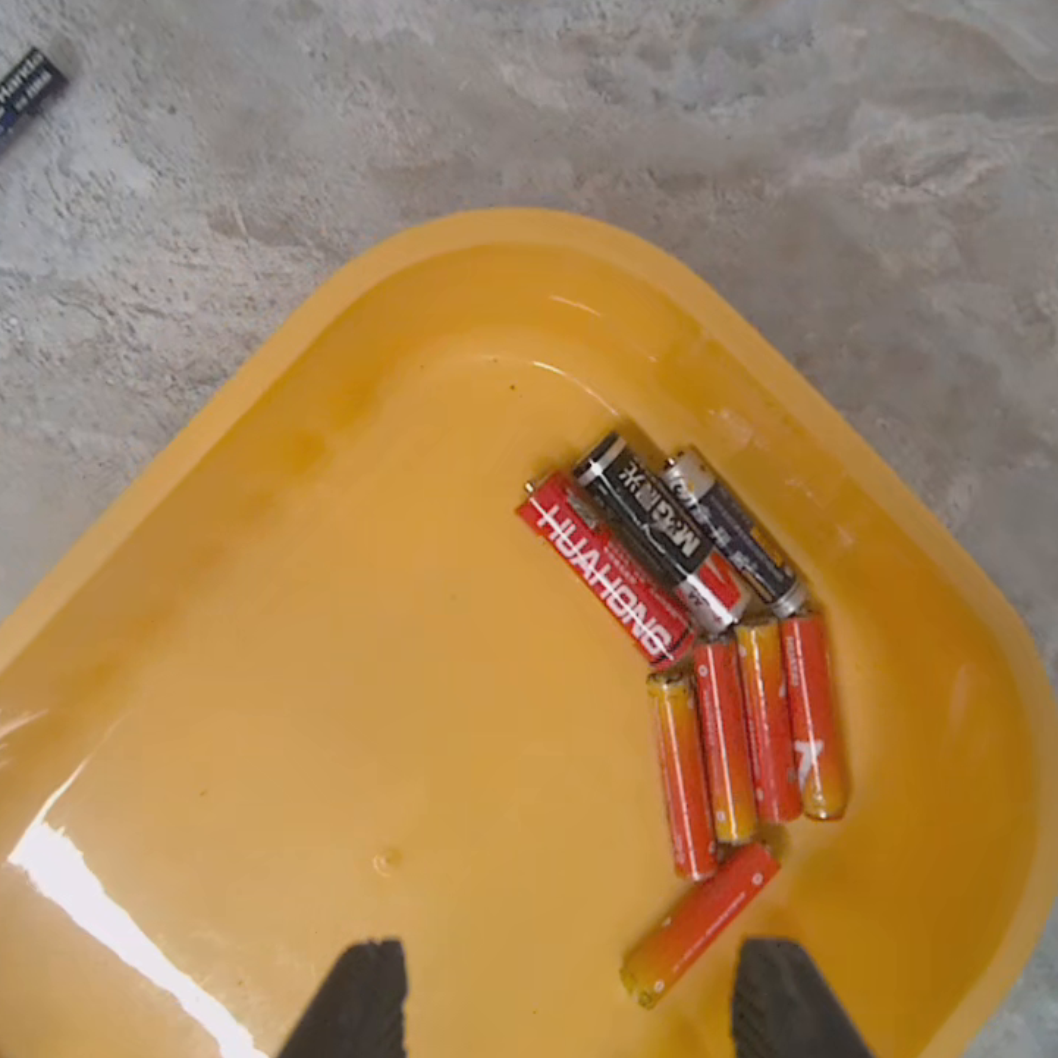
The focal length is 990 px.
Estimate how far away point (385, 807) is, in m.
0.230
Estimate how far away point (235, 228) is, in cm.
23.6
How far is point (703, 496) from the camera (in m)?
0.228
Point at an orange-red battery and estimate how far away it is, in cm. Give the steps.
Position in the image: (715, 903)
Endpoints: (630, 990), (769, 851)
Apparent size = sqrt((769 - 630)^2 + (990 - 851)^2) = 197 px
Physical size ≈ 4.3 cm
Distance = focal length * physical size / apparent size = 990 * 4.3 / 197 = 21.6 cm
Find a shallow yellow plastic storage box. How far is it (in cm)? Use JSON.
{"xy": [294, 731], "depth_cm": 22.9}
